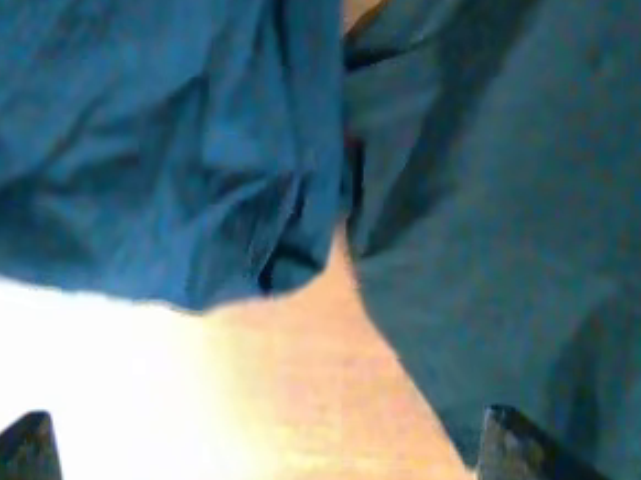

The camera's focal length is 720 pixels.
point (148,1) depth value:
267 mm
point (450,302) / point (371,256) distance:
43 mm
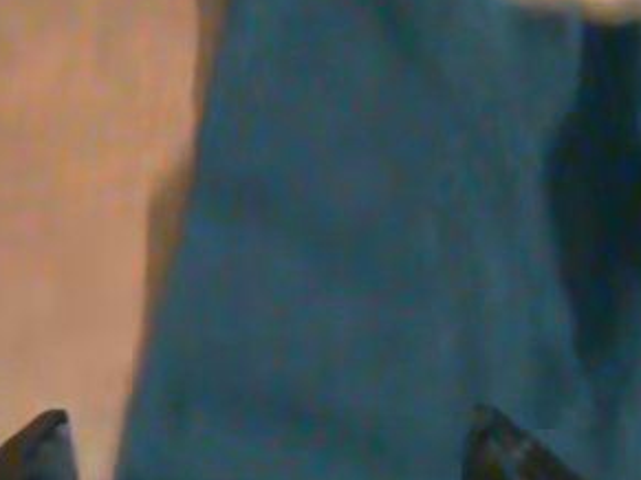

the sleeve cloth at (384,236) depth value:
196 mm
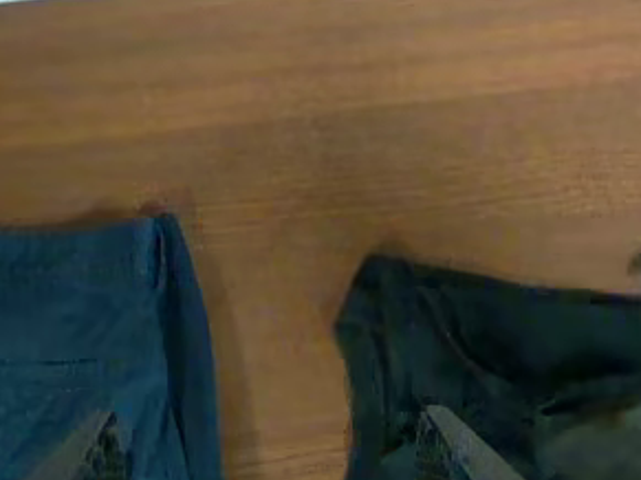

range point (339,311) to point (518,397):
128 mm
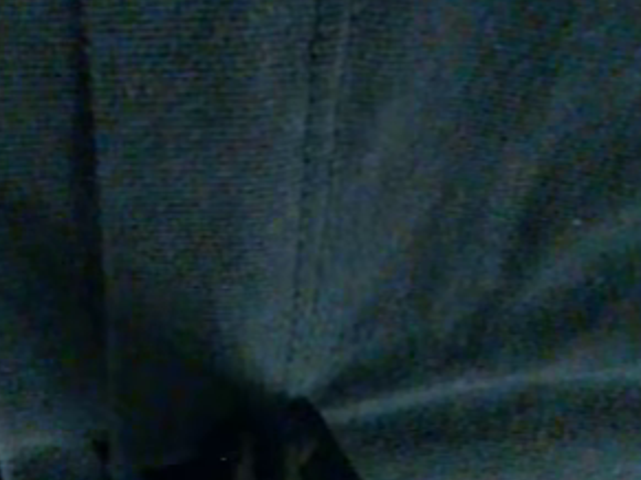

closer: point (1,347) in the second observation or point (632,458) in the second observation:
point (1,347) in the second observation
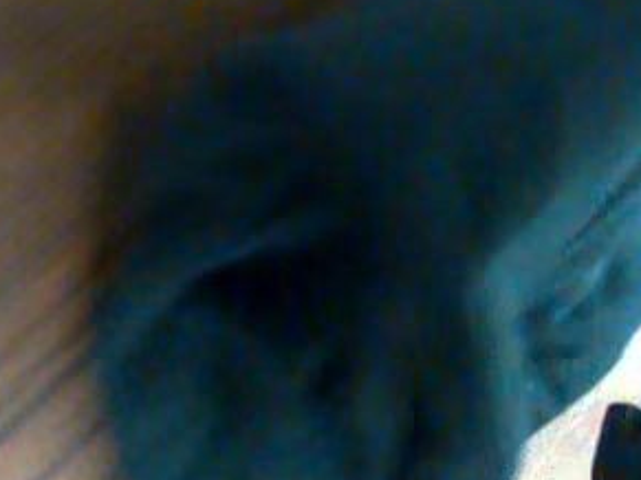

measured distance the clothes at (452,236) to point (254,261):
34 mm
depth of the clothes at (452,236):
122 mm
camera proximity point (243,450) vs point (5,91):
point (5,91)
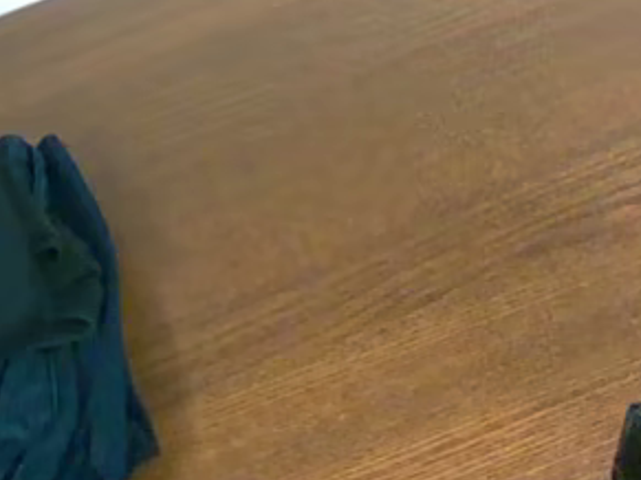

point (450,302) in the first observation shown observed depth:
341 mm
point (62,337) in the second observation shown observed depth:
179 mm
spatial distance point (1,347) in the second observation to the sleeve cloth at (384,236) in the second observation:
103 mm
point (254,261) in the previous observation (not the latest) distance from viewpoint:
122 mm
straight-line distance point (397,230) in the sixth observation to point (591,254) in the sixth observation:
86 mm
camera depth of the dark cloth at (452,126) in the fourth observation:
93 mm
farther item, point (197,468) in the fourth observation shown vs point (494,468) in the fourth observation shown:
point (494,468) in the fourth observation shown
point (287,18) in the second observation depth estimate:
188 mm
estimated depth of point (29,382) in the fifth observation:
104 mm
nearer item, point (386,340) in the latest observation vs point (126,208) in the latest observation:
point (386,340) in the latest observation
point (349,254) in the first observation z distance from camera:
336 mm
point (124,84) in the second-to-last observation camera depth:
104 mm
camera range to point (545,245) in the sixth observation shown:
326 mm
